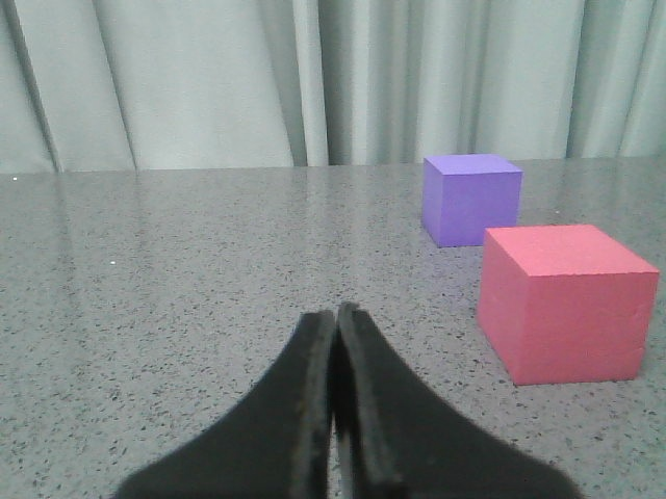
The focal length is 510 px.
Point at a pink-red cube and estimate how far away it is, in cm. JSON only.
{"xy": [567, 298], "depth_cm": 23.0}
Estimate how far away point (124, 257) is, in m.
0.40
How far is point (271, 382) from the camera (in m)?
0.09
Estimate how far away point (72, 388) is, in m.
0.25
